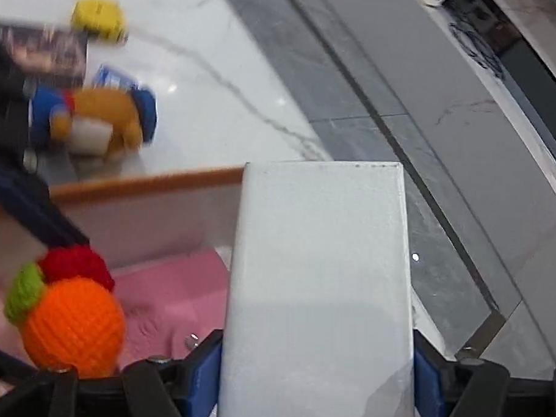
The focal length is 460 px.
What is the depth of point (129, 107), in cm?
26.9
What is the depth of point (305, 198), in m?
0.148
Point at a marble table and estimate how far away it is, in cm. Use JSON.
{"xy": [203, 21], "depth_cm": 46.4}
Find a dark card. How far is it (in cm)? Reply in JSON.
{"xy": [44, 49], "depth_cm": 28.8}
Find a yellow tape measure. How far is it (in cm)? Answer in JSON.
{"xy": [99, 15], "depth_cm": 34.6}
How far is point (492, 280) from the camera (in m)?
1.390
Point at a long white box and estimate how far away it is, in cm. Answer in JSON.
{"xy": [319, 284], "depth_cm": 13.4}
